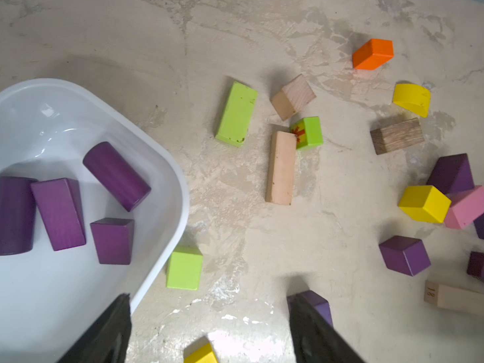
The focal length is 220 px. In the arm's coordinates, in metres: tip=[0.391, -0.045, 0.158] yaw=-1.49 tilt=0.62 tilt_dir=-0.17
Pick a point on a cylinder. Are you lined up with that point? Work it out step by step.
Cylinder: at (116, 175)
Going straight down, the gripper lands at: (190, 253)
Error right in the picture ≈ -0.066 m
Error up in the picture ≈ 0.065 m
Picture right, in the arm's axes = (cos(yaw), sin(yaw)) = (cos(-1.49), sin(-1.49)) = (0.081, -0.997)
Picture up, in the arm's axes = (-sin(yaw), cos(yaw)) = (0.997, 0.081)
Move = error right * picture right + error up * picture up = -0.066 * (0.081, -0.997) + 0.065 * (0.997, 0.081) = (0.059, 0.071) m
New position = tip + move = (0.391, -0.045) + (0.059, 0.071) = (0.450, 0.026) m
Length of the move = sqrt(0.059^2 + 0.071^2) = 0.092 m
Lined up (within 0.02 m)? 0.092 >= 0.02, so no
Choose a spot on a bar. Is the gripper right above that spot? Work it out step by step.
Bar: at (58, 214)
Going straight down, the gripper lands at: (190, 253)
Error right in the picture ≈ -0.115 m
Error up in the picture ≈ 0.033 m
Picture right, in the arm's axes = (cos(yaw), sin(yaw)) = (cos(-1.49), sin(-1.49)) = (0.081, -0.997)
Picture up, in the arm's axes = (-sin(yaw), cos(yaw)) = (0.997, 0.081)
Move = error right * picture right + error up * picture up = -0.115 * (0.081, -0.997) + 0.033 * (0.997, 0.081) = (0.024, 0.117) m
New position = tip + move = (0.391, -0.045) + (0.024, 0.117) = (0.415, 0.072) m
Length of the move = sqrt(0.024^2 + 0.117^2) = 0.119 m
Lined up (within 0.02 m)? 0.119 >= 0.02, so no
